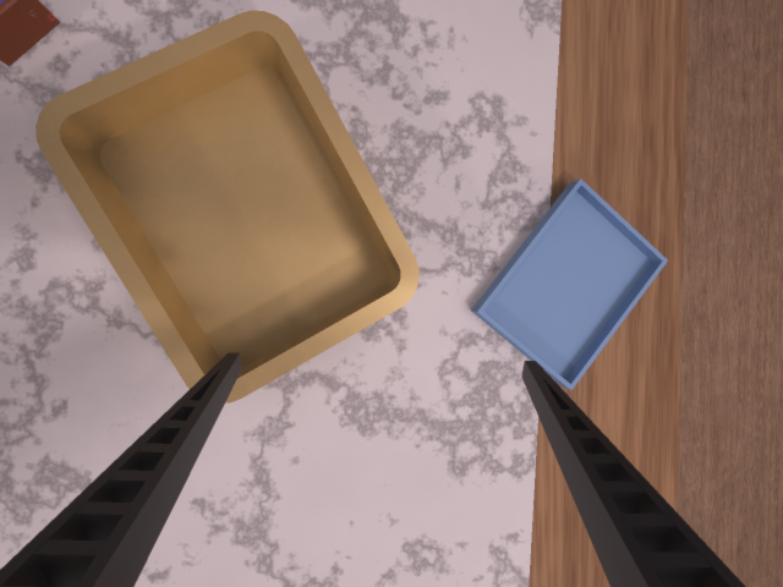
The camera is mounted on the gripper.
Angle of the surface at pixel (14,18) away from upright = 0°
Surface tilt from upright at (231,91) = 89°
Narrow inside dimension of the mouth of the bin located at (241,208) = 0.093 m
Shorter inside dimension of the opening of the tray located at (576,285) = 0.064 m
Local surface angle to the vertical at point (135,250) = 1°
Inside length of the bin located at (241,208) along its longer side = 0.121 m
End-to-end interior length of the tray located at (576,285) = 0.087 m
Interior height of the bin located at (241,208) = 0.032 m
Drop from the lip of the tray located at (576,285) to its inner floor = 0.008 m
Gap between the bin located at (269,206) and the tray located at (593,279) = 0.041 m
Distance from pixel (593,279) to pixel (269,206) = 0.180 m
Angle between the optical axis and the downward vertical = 9°
